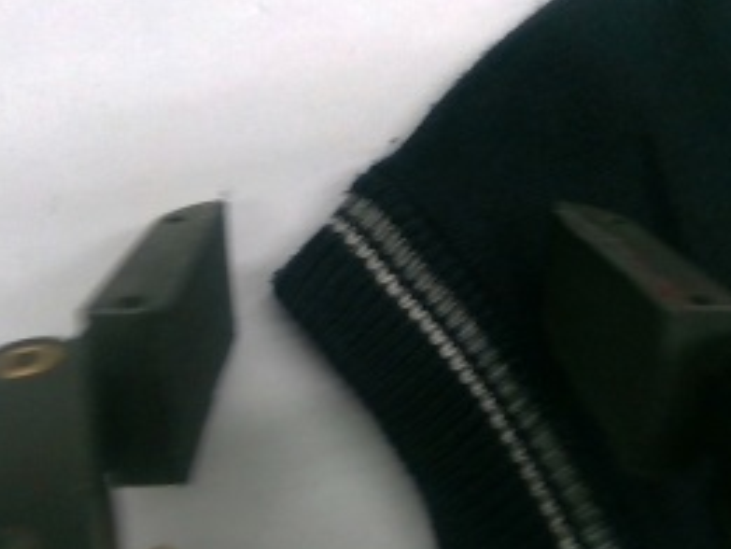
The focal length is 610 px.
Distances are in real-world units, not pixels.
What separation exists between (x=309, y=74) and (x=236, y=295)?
4.9 cm

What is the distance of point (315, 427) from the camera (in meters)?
0.11

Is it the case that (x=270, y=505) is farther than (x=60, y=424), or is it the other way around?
(x=270, y=505)

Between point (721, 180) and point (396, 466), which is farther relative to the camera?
point (721, 180)

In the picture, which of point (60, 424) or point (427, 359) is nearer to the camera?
point (60, 424)

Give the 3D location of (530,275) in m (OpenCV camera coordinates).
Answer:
(0.029, 0.000, 0.106)

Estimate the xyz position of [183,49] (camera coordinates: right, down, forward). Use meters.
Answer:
(-0.036, -0.045, 0.121)

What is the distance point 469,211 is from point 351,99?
0.04m

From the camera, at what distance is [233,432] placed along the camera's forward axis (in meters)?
0.10

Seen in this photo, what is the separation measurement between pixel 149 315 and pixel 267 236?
38mm

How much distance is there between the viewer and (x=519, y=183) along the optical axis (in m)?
0.11

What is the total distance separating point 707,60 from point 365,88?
74 mm

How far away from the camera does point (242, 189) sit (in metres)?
0.11

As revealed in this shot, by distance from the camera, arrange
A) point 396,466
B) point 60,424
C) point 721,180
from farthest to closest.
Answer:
1. point 721,180
2. point 396,466
3. point 60,424

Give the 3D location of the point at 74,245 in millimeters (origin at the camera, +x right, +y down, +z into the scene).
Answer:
(-51, -5, 105)

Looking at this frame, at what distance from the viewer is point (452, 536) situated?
0.311ft

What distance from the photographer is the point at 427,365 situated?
0.10 m

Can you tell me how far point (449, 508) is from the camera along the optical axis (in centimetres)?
9.5

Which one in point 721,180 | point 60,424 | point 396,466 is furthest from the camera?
point 721,180

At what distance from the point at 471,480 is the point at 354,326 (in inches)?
1.21

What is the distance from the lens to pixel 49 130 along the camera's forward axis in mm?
112

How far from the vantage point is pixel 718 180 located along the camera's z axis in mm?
123
